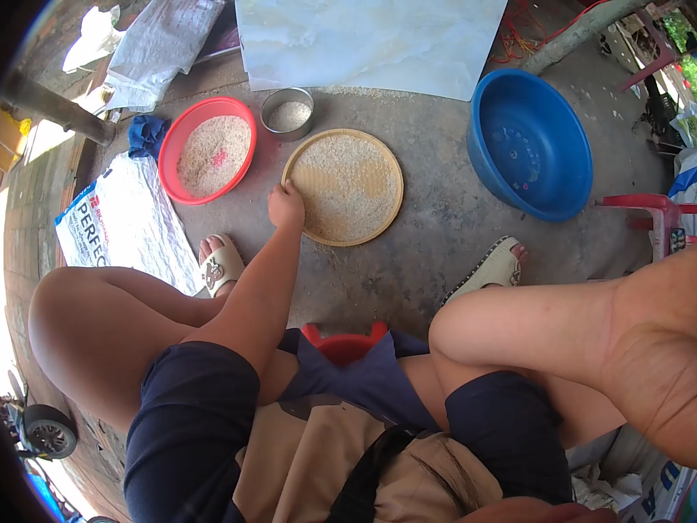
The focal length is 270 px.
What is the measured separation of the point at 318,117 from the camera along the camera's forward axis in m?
0.589

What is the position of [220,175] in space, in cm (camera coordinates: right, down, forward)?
(-31.2, -20.3, 57.0)

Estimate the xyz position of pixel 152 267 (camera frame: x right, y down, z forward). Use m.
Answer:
(-0.501, 0.016, 0.548)

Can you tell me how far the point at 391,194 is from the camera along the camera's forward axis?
1.944ft

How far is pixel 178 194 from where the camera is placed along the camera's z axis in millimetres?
527

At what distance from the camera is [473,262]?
0.619 m

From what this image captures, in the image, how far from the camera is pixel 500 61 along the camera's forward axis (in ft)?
1.878

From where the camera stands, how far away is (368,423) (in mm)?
233

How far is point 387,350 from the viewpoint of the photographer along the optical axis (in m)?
0.400

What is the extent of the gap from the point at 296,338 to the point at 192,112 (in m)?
0.568

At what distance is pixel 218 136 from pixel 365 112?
0.373 metres

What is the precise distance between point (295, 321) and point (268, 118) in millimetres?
485

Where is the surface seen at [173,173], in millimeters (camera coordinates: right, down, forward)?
(-435, -208, 529)

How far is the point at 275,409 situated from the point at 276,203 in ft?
1.274

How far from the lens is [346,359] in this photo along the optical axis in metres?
0.453

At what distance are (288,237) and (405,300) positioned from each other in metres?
0.323

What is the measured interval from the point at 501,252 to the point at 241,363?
1.835ft

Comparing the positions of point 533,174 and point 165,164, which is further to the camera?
point 533,174

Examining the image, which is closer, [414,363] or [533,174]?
[414,363]

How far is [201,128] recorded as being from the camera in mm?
548
